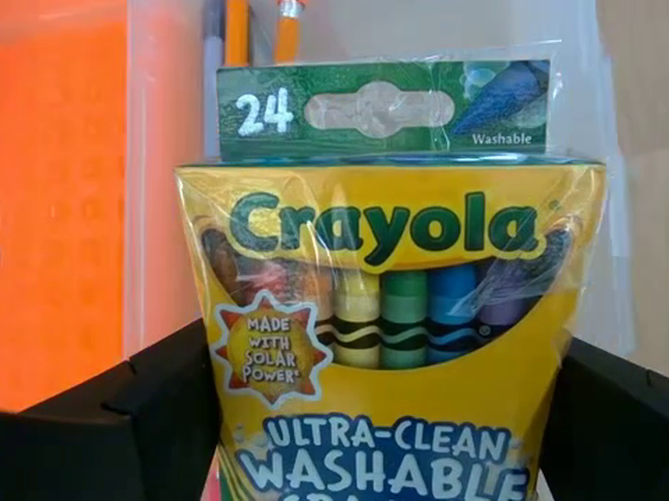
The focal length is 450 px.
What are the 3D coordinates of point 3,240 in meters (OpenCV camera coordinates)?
(-0.141, -0.004, 0.189)

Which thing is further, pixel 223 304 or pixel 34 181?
pixel 34 181

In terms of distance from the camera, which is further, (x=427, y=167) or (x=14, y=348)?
(x=14, y=348)

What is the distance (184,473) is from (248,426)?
13 millimetres

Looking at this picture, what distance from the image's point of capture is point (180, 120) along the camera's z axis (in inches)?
6.42

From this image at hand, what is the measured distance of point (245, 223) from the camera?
0.07 meters

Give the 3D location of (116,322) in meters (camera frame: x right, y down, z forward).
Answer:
(-0.085, 0.028, 0.174)

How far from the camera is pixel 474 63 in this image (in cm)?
9.2

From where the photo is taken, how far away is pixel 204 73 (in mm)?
166

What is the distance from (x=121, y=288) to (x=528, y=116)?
0.15 metres

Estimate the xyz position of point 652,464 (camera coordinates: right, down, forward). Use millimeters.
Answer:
(44, 29, 61)

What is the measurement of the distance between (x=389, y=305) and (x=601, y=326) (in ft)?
0.32

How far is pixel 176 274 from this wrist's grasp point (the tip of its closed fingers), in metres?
0.08

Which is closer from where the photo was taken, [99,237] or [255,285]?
[255,285]

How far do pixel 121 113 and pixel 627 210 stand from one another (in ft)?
0.61

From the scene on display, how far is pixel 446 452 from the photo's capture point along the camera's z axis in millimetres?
79

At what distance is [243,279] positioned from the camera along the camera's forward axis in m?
0.08

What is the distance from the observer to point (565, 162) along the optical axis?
0.232 ft

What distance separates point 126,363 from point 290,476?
0.117ft

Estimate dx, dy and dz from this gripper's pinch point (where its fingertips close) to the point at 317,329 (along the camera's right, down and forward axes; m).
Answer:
(-0.012, -0.007, -0.032)

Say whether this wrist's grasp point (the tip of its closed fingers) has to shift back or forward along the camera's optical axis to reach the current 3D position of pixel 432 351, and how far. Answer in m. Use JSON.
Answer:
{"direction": "back", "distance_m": 0.033}

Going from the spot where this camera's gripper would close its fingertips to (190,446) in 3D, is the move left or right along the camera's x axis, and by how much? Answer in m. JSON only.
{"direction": "left", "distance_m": 0.034}

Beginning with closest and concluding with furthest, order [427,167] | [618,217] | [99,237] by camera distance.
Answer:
[427,167] < [618,217] < [99,237]

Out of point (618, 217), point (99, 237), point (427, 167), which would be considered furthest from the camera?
point (99, 237)

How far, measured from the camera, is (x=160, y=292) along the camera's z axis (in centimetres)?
16.1

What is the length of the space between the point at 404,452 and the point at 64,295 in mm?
159

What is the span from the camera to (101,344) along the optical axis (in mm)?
175
